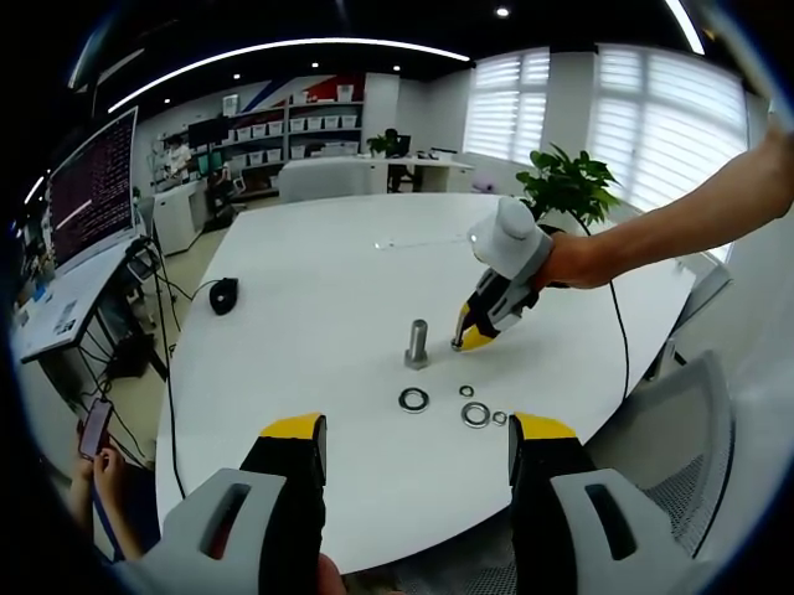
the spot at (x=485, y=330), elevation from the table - 2.5 inches
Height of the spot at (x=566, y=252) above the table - 7.3 inches
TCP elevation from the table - 6.1 inches
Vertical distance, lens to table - 10.6 inches
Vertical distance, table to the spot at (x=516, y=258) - 6.7 inches
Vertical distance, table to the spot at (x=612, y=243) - 8.4 inches
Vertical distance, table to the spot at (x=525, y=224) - 8.1 inches
